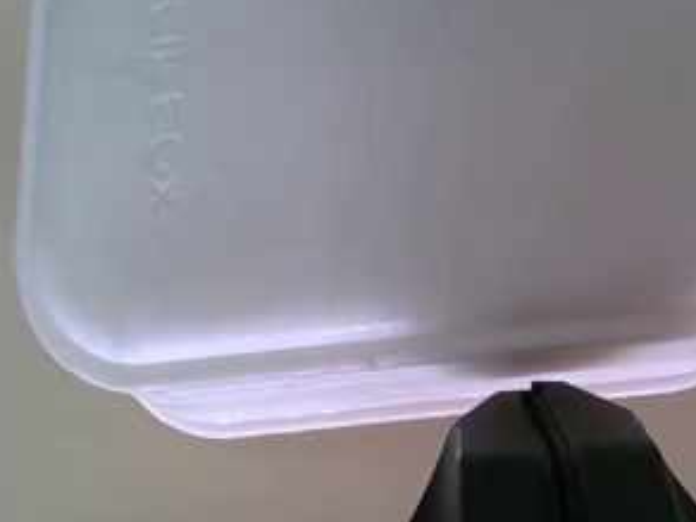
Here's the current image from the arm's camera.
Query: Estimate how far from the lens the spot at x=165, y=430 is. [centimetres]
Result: Estimated at 12.9 centimetres.
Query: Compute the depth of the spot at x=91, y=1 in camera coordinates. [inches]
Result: Depth: 4.4 inches.
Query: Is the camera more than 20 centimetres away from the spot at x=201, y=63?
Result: nope
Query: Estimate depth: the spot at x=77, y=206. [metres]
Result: Depth: 0.105 metres.
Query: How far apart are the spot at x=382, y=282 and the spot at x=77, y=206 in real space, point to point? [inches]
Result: I get 1.4 inches.
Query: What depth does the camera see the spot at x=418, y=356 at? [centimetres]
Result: Its depth is about 9.5 centimetres.
